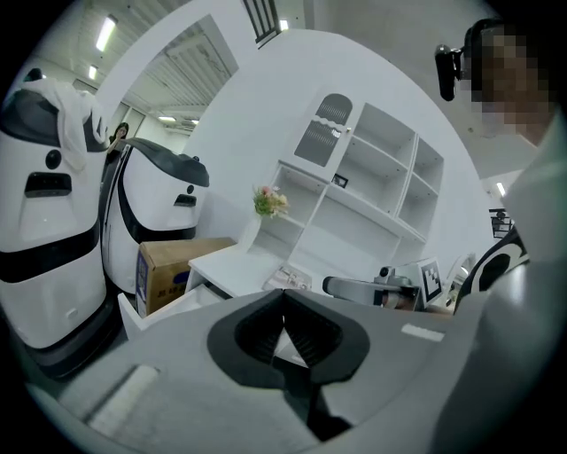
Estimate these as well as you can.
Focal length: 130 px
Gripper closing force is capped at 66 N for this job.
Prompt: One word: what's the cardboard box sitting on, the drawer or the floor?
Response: Drawer

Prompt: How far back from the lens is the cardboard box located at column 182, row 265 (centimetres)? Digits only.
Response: 46.6

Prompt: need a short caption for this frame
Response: Gripper view of a white desk and shelves

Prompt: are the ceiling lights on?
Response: Yes, they're lit.

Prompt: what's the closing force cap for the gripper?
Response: The gripper's closing force is capped at 66 N.

